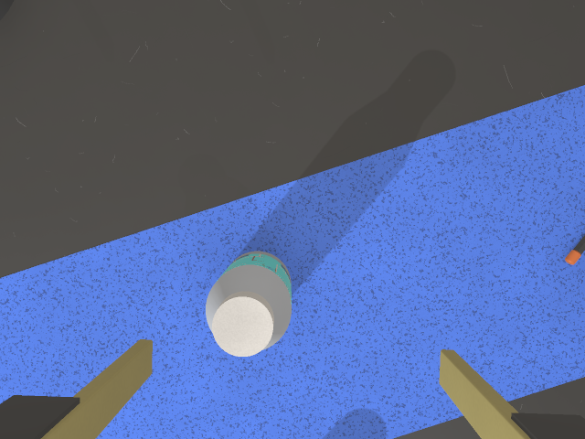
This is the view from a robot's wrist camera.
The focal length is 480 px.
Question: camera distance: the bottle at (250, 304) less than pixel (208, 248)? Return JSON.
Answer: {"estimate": true}

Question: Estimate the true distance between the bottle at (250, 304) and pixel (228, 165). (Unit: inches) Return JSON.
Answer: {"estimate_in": 5.2}

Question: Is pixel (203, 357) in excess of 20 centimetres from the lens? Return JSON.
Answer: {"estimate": true}

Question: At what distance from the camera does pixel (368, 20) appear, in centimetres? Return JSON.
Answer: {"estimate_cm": 33.2}

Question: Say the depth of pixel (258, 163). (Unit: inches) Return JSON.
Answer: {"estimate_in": 13.3}

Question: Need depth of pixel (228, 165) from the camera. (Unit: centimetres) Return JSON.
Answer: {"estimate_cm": 33.7}

